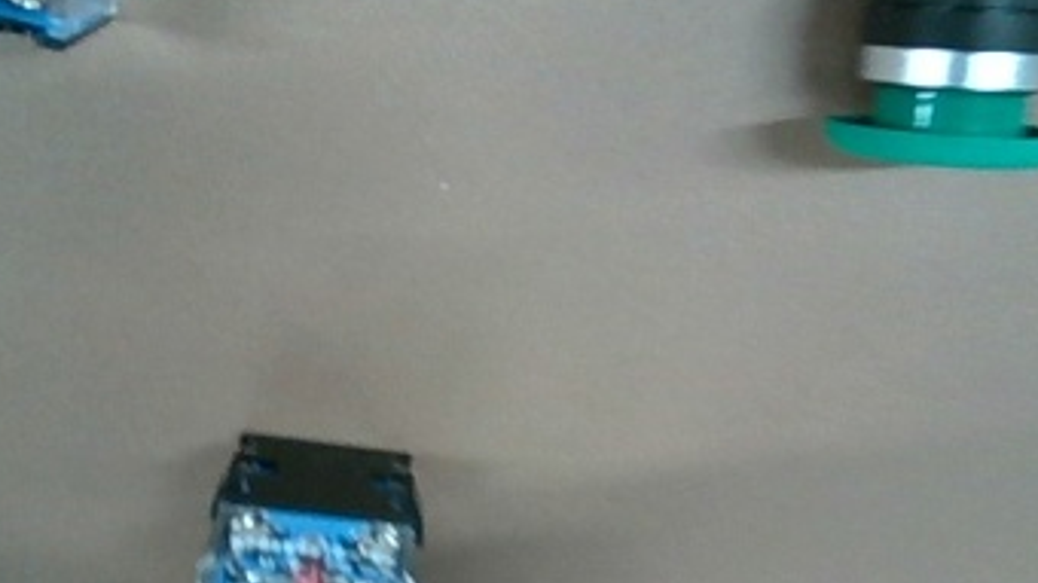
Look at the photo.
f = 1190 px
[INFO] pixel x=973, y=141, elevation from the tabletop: 3.2 centimeters
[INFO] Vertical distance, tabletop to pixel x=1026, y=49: 2.8 centimeters
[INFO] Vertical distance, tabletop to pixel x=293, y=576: 2.8 centimeters
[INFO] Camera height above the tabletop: 20.1 centimeters
